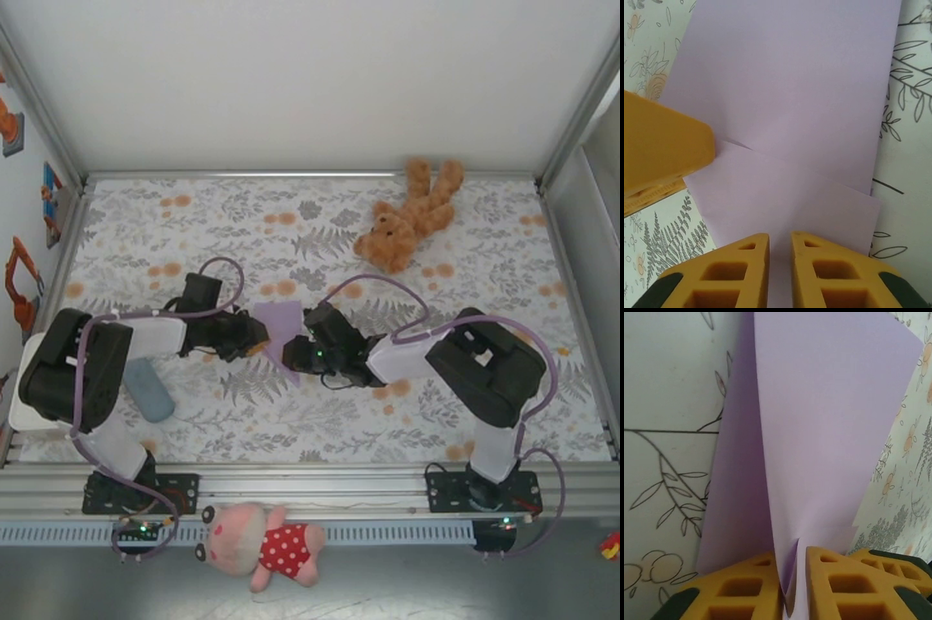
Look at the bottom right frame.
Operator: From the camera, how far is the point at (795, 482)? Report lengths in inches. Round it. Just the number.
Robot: 4
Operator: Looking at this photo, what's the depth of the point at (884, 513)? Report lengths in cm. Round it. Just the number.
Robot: 19
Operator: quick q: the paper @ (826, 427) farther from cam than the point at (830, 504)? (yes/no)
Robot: No.
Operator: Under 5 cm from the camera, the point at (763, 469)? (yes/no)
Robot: No.
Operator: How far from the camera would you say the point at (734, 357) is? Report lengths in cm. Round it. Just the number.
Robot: 6
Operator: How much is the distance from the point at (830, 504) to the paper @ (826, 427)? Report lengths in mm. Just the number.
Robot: 42
